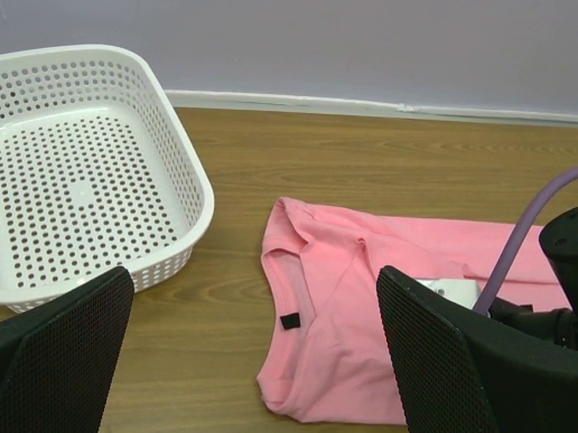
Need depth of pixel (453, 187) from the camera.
About 62.3 cm.

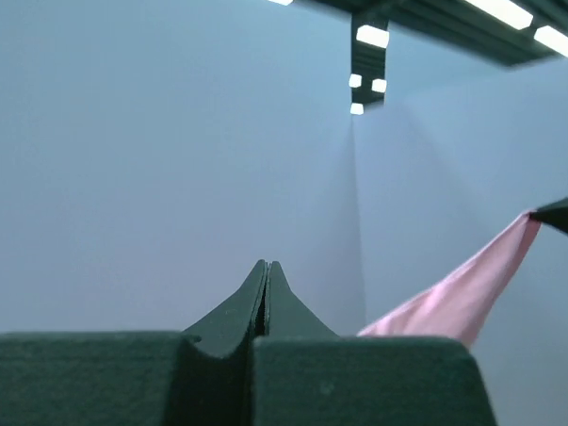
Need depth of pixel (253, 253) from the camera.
About 93.8 cm.

